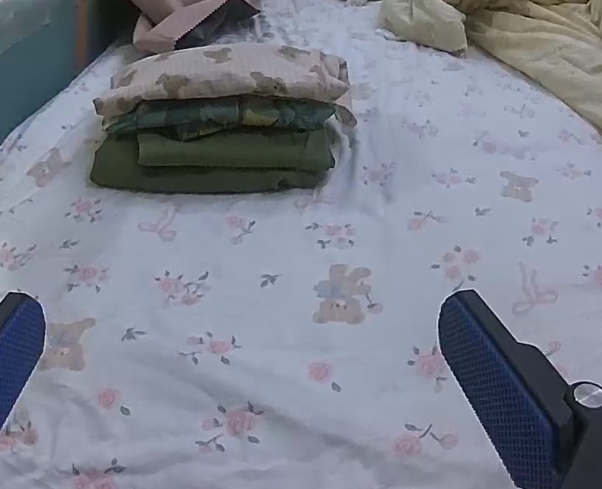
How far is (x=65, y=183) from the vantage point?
54.8 centimetres

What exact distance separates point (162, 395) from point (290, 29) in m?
0.967

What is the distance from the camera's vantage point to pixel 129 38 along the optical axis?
102.9 centimetres

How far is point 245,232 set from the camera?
0.498 metres

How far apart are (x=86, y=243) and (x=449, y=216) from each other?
1.277 feet

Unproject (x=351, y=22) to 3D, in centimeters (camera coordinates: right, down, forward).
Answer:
(13.8, -55.1, 111.0)

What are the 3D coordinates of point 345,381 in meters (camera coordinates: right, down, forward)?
(0.035, 0.105, 0.357)

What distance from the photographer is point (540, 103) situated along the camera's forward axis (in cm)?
71.1

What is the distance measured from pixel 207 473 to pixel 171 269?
8.43 inches

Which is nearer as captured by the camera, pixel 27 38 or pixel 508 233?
pixel 508 233

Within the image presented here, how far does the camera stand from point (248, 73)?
21.35 inches

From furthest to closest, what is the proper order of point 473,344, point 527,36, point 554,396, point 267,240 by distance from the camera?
point 527,36
point 267,240
point 473,344
point 554,396

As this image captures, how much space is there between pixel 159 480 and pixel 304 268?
23.8cm

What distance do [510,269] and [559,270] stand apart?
0.053 meters

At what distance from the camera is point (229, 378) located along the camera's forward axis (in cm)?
35.6

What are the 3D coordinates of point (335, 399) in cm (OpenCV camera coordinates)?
(2.7, 11.5, 34.5)

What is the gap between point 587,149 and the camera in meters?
0.596

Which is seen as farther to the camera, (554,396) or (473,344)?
(473,344)

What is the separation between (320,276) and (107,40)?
862mm

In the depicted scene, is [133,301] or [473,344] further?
[133,301]

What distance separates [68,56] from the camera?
77.7 centimetres

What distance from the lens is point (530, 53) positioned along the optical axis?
0.802 m

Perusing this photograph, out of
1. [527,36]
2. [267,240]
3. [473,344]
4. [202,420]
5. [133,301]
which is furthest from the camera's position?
[527,36]
